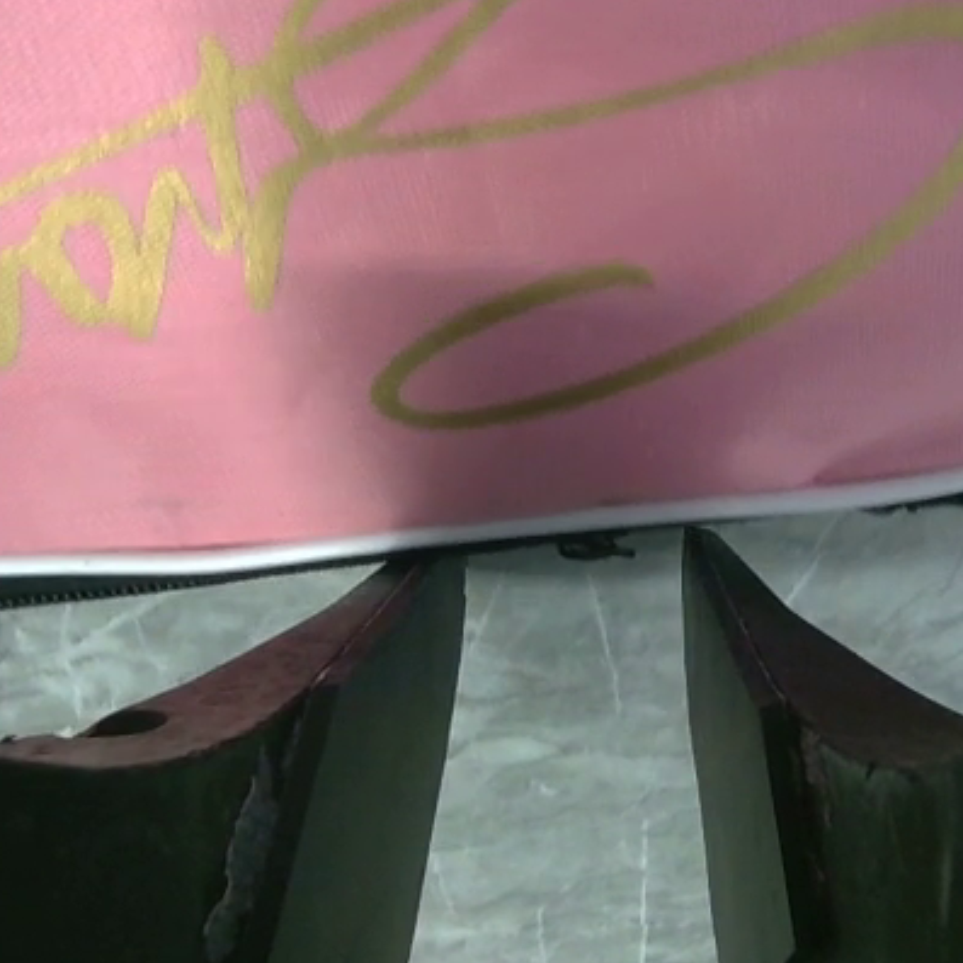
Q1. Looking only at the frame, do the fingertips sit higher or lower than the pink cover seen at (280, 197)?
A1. The fingertips are lower in the frame.

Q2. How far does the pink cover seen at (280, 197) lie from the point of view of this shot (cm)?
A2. The camera sees the pink cover at a depth of 8.7 cm.

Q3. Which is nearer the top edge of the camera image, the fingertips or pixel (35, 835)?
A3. The fingertips are closer to the top edge than pixel (35, 835).

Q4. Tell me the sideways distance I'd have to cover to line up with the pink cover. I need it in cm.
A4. Taken left-right from the claw, the pink cover is located 2.4 cm left.

